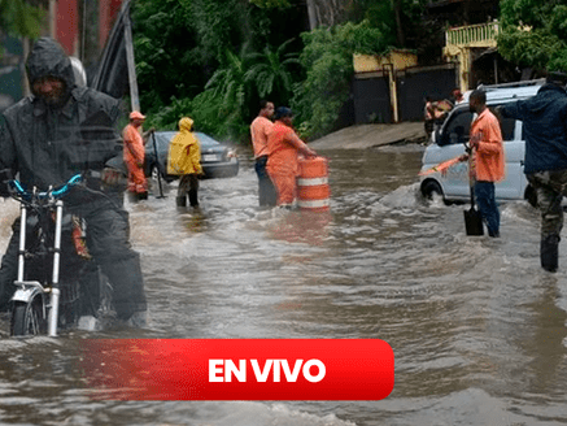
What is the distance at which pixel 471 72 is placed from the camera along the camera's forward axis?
4076cm

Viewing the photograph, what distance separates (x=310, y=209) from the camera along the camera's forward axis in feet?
56.6

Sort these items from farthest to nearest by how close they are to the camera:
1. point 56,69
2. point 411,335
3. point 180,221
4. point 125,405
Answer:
point 180,221, point 411,335, point 56,69, point 125,405

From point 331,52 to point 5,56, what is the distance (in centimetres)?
3417

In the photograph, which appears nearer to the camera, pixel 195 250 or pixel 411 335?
pixel 411 335

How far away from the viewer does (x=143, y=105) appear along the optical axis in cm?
5359

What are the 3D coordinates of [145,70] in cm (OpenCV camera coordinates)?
(-579, -598, 5264)

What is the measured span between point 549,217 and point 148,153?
17.4 meters

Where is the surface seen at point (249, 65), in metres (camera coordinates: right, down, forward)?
(-1.36, -5.94, 50.56)

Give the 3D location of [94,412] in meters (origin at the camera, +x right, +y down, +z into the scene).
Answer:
(-0.81, 0.85, 5.33)

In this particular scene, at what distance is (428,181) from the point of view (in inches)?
696

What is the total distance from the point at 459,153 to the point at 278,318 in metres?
8.43

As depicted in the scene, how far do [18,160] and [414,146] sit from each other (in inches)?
1242

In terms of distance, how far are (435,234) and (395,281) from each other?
11.5 feet

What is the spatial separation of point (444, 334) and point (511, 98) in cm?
843

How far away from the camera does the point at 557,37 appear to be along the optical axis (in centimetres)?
3220

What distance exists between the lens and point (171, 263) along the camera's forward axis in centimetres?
1224

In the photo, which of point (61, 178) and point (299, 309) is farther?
point (299, 309)

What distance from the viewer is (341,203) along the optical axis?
19370 millimetres

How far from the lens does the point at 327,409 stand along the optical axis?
5694 millimetres

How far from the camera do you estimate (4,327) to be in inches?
294

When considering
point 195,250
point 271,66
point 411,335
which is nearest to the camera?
point 411,335

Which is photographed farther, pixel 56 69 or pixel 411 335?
pixel 411 335
